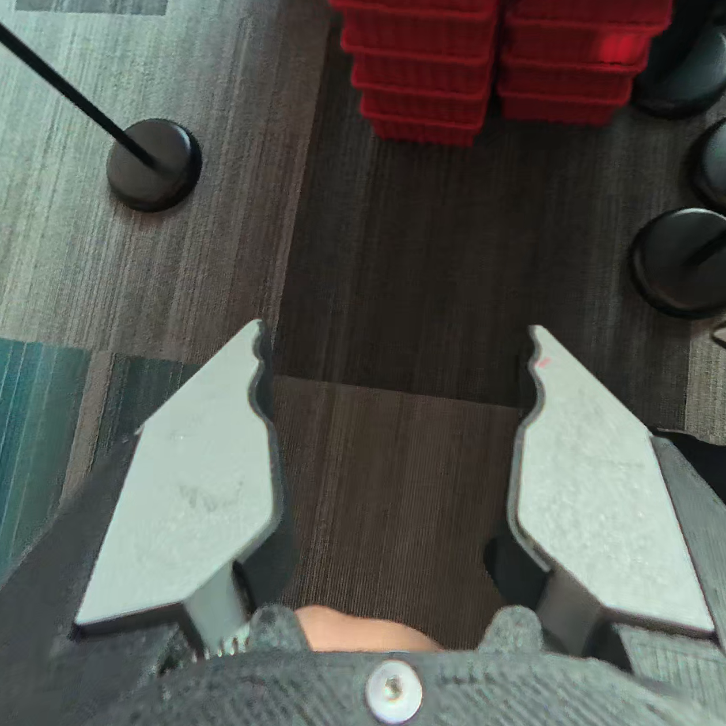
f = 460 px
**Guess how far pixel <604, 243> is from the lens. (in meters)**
1.008 m

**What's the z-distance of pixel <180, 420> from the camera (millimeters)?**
96 mm

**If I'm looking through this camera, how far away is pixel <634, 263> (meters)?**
0.971 m

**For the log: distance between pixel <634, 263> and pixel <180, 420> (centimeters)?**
110.2 cm

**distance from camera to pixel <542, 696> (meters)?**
0.048 m

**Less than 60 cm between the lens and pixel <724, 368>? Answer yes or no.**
no

